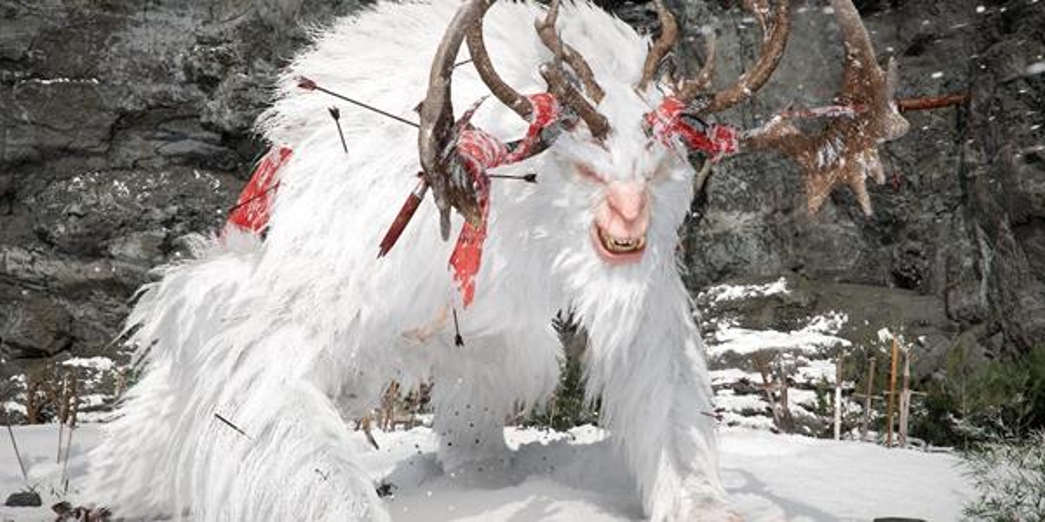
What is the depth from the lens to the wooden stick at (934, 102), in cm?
221.7
